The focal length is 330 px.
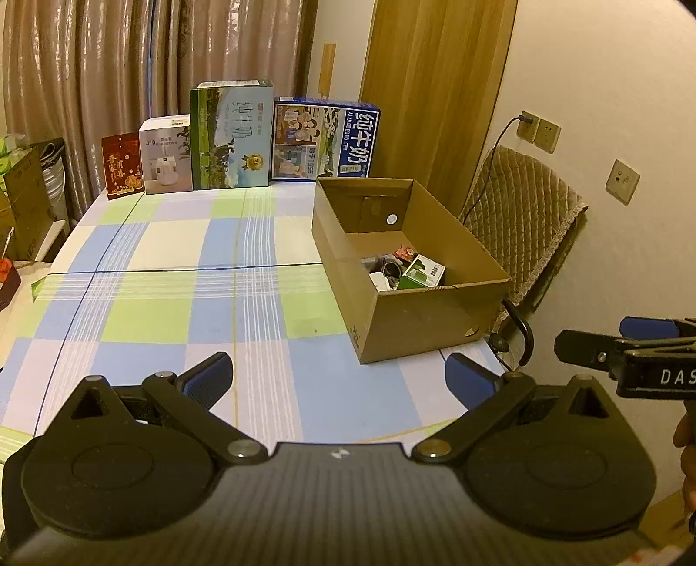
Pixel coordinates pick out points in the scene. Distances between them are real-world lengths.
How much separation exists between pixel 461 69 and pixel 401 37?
0.23 meters

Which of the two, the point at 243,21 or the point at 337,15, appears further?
the point at 243,21

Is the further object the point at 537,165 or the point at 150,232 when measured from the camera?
the point at 537,165

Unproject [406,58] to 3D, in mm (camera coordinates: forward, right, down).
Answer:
(772, 191, -625)

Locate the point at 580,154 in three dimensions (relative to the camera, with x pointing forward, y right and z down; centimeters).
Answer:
(65.6, 65.4, -33.0)

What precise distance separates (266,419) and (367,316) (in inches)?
6.82

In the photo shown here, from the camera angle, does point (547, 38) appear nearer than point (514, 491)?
No

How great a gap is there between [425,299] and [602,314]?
25.95 inches

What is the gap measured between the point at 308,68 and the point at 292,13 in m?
0.32

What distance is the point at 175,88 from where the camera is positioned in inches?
49.04

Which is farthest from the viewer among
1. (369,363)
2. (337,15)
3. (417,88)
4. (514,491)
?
(337,15)

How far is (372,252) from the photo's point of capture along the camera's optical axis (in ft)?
2.12

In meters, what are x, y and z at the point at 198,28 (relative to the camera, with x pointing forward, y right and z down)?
(1.097, -0.672, -1.172)

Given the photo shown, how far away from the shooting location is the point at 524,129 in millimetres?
837

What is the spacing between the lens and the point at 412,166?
40.14 inches

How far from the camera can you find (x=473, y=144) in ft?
3.35

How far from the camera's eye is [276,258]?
590mm

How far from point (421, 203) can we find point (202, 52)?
4.506 feet

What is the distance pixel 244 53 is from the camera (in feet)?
4.09

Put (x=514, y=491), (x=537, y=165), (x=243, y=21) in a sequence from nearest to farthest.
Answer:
(x=514, y=491)
(x=537, y=165)
(x=243, y=21)

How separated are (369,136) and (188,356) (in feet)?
2.28

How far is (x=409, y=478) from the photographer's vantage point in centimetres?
5.1

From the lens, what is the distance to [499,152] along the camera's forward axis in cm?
90.4
